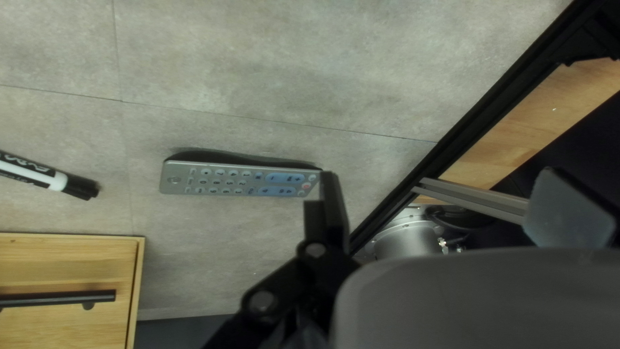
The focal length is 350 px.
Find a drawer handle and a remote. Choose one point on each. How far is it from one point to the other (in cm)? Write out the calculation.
Drawer handle: at (87, 297), depth ≈ 34.7 cm
Remote: at (201, 172), depth ≈ 30.4 cm
Difference in the image plane ≈ 17.7 cm
Depth difference = 34.7 − 30.4 = 4.3 cm
Total distance = √(difference in the image plane² + depth difference²) = √(17.7² + 4.3²) = 18.2 cm
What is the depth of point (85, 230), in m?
0.40
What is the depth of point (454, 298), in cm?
7.5
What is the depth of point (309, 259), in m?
0.11
